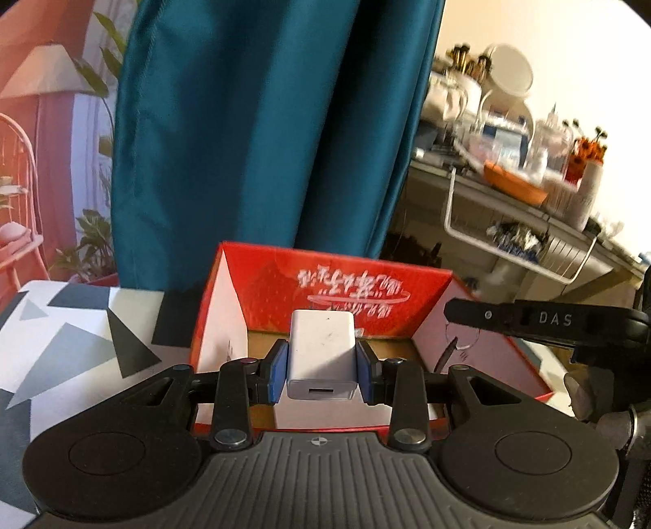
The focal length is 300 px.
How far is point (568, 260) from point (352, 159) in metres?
1.136

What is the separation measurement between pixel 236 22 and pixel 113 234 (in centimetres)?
30.3

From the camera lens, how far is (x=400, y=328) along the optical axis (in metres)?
0.419

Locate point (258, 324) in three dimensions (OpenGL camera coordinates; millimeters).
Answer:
(-79, -65, -378)

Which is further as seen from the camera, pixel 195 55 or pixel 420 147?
pixel 420 147

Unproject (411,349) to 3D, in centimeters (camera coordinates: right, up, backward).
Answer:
(12.9, -10.9, -41.1)

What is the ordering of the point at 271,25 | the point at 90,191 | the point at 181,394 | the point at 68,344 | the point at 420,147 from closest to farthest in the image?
1. the point at 181,394
2. the point at 271,25
3. the point at 68,344
4. the point at 420,147
5. the point at 90,191

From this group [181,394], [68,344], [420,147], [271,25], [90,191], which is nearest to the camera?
[181,394]

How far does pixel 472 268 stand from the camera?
3.509ft

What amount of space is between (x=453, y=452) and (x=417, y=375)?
0.144ft

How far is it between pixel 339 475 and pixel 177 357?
33.2 cm

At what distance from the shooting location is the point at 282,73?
0.264 metres

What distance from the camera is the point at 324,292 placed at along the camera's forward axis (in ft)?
1.212

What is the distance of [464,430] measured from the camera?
5.5cm

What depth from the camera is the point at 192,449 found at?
5.2 cm

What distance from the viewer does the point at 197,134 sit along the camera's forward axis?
0.298 metres

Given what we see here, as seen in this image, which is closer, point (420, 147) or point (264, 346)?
point (264, 346)

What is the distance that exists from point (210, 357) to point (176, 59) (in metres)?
0.294

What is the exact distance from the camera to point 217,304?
0.259 meters

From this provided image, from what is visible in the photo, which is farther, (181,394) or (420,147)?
(420,147)

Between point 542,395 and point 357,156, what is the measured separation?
1.157 ft

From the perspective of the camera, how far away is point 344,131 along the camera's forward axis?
1.200ft

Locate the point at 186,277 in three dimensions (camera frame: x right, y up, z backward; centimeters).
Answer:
(-19.8, -0.6, -41.8)
